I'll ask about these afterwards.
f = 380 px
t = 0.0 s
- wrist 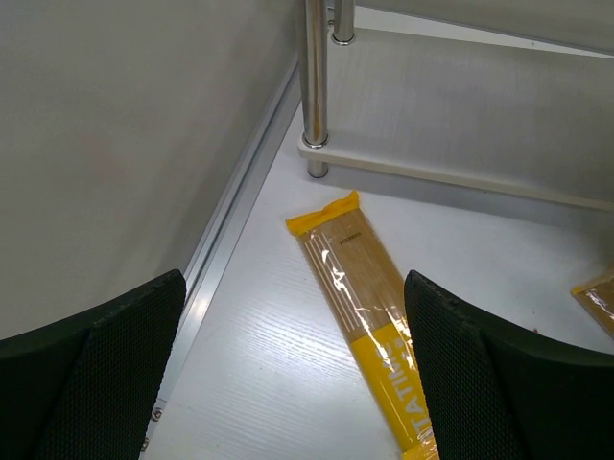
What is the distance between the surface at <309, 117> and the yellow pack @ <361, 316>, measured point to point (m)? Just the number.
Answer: 0.208
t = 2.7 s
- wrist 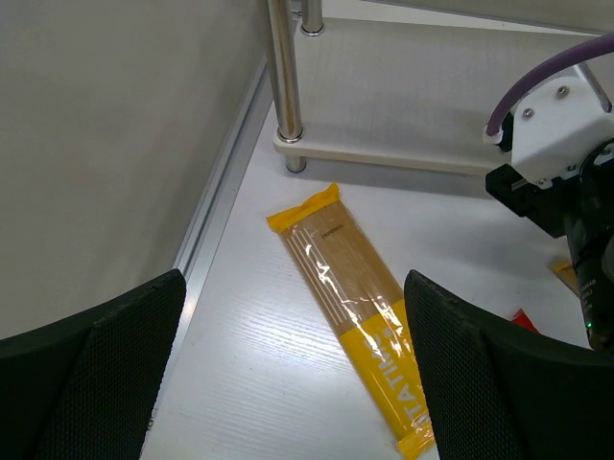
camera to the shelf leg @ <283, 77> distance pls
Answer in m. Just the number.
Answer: 0.327
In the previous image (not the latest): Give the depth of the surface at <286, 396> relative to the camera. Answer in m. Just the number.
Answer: 0.381
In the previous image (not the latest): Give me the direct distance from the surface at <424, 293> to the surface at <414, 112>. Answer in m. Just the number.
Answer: 0.357
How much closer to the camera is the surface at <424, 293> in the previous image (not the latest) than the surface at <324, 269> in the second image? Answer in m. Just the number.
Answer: 0.286
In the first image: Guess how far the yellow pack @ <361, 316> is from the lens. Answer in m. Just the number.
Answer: 0.387
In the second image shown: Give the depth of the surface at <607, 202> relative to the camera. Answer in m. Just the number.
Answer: 0.234
